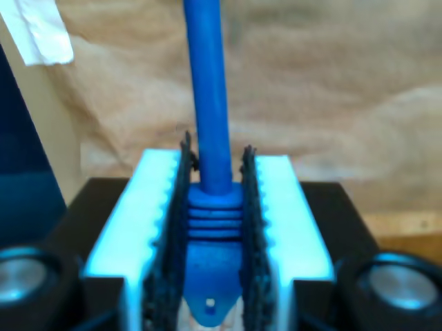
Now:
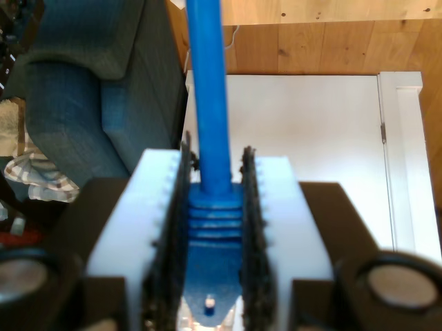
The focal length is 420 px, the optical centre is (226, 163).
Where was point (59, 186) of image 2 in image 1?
out of view
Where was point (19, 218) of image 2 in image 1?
out of view
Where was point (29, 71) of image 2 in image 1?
out of view
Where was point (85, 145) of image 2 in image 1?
out of view
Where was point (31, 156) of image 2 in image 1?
out of view
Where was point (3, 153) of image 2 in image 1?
out of view
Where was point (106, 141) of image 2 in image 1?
out of view
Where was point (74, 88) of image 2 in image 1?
out of view
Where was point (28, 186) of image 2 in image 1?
out of view
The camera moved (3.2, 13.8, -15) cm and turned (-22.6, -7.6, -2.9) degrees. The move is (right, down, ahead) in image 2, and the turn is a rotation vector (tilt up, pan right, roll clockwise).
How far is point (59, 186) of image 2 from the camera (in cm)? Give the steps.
In image 1: out of view, so can't triangulate
Estimated depth ~ 169.8 cm
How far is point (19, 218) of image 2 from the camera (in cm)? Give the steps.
In image 1: out of view, so can't triangulate
Estimated depth ~ 296.2 cm
